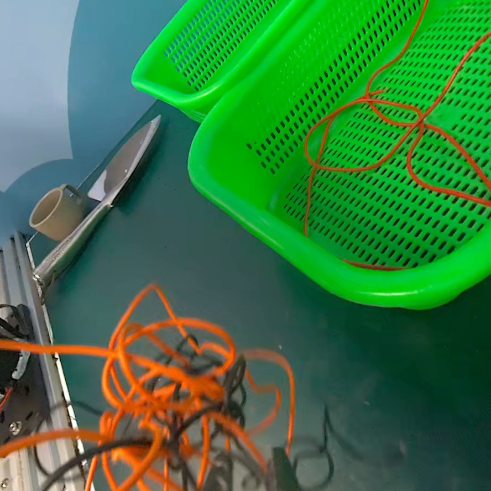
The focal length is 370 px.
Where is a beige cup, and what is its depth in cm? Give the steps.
Location: (57, 214)
Endpoints: (42, 233), (77, 190)
Apparent span = sqrt((77 - 42)**2 + (233 - 190)**2) = 55 px
Actual span ~ 7.9 cm
Distance from the camera = focal length * actual span / apparent span = 370 * 7.9 / 55 = 53.1 cm
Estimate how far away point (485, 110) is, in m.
0.31
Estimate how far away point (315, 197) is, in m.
0.36
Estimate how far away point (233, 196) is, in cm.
27.1
